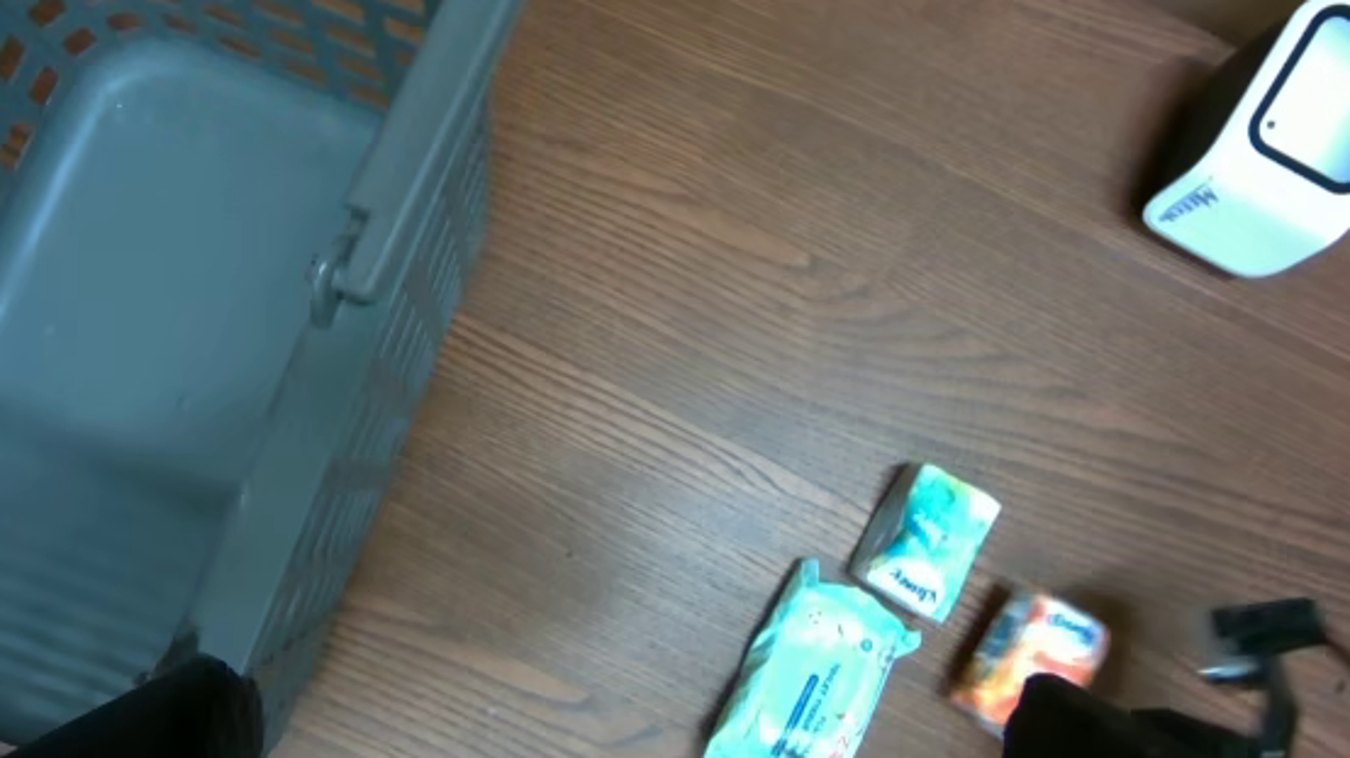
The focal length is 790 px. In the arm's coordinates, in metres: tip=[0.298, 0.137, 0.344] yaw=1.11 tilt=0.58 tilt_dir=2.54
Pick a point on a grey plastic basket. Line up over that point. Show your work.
Grey plastic basket: pixel (166, 169)
Where the gripper would land: (569, 563)
Offset right in the picture ≈ -0.220 m
Offset up in the picture ≈ 0.210 m
Picture right, in the arm's axes = (cos(yaw), sin(yaw)) = (cos(1.11), sin(1.11)) = (0.445, 0.896)
Picture up, in the arm's axes = (-sin(yaw), cos(yaw)) = (-0.896, 0.445)
Move = offset right * picture right + offset up * picture up = -0.220 * (0.445, 0.896) + 0.210 * (-0.896, 0.445) = (-0.286, -0.104) m
New position = tip + move = (0.298, 0.137) + (-0.286, -0.104) = (0.012, 0.033) m
Distance to move = sqrt((-0.286)^2 + (-0.104)^2) = 0.304 m
Already lined up (within 0.02 m)? 0.304 >= 0.02, so no
